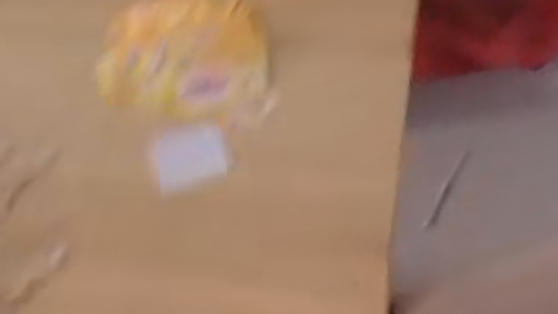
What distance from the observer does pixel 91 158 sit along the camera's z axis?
1.829 feet

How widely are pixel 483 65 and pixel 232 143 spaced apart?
0.760 meters

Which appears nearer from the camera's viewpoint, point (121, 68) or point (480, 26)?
point (121, 68)

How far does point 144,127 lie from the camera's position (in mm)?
568

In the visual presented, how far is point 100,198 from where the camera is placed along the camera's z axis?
539 mm

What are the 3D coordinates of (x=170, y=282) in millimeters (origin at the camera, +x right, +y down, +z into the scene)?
(-57, 67, 496)

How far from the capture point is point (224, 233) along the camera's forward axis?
0.511 meters

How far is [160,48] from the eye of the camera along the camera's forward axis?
1.940ft

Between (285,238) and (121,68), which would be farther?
(121,68)

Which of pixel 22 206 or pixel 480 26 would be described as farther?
pixel 480 26

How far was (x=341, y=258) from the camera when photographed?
1.623 ft

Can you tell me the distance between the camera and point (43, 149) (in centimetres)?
56.7

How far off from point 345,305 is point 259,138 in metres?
0.126

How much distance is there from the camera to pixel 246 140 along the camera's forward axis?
555 millimetres

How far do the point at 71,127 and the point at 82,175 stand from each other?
0.036 metres

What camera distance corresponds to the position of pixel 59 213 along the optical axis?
53.6 centimetres

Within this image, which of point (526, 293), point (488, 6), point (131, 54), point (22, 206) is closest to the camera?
point (526, 293)

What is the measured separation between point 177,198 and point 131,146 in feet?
0.171

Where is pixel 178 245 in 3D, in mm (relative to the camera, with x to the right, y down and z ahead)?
(-54, 48, 509)

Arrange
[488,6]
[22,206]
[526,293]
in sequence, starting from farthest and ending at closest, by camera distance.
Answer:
1. [488,6]
2. [22,206]
3. [526,293]

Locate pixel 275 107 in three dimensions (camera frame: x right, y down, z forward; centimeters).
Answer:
(-0.2, -3.0, 56.6)

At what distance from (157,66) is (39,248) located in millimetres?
137

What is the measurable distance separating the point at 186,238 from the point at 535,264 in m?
0.192
